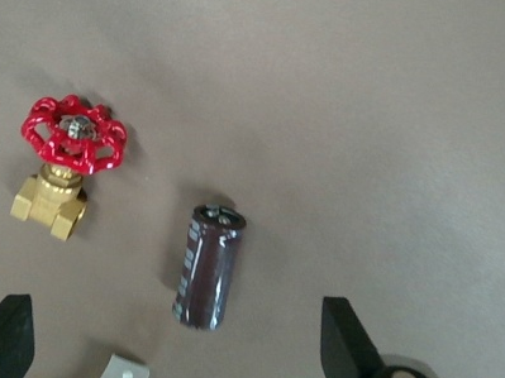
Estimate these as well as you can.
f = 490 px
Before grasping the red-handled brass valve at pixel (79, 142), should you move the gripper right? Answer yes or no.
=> no
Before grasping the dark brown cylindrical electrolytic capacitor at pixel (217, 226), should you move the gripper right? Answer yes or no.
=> yes
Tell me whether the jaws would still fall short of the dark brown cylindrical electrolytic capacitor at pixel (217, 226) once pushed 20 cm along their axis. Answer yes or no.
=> no
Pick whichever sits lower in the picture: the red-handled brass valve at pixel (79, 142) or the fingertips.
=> the fingertips
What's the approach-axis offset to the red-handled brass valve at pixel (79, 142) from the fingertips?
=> 7.2 cm
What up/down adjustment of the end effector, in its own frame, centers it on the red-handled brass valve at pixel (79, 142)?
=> up 5.4 cm
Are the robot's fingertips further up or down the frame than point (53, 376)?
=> up
